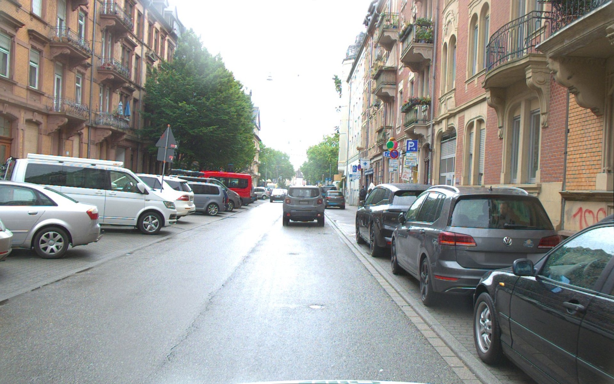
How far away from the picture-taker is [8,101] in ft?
80.4

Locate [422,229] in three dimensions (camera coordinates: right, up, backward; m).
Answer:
(1.59, -0.57, -7.46)

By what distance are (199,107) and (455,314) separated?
35634mm

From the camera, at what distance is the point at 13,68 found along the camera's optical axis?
82.4 ft

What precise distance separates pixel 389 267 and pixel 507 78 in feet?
21.1

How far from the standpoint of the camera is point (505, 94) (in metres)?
14.2

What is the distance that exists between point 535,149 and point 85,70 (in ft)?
96.0

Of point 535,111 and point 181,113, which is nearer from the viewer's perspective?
point 535,111

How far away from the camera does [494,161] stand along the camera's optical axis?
49.9ft

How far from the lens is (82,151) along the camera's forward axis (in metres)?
33.3

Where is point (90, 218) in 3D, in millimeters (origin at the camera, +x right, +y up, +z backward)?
(-4603, -576, -10715)

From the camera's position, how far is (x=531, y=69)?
1193 cm

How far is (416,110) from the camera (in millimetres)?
26616

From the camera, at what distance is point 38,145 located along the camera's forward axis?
2780cm

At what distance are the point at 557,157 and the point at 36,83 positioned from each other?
26377 mm

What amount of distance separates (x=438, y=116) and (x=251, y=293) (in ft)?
54.0

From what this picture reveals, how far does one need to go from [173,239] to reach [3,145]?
601 inches

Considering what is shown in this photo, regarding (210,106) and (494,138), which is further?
(210,106)

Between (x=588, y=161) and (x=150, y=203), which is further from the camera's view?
(x=150, y=203)

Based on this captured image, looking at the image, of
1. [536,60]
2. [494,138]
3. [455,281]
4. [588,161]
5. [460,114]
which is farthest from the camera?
[460,114]

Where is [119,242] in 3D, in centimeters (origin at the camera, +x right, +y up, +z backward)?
(-505, -134, -1354)

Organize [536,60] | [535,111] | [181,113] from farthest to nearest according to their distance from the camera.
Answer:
[181,113] > [535,111] > [536,60]

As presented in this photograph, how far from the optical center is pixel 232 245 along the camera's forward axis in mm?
13795
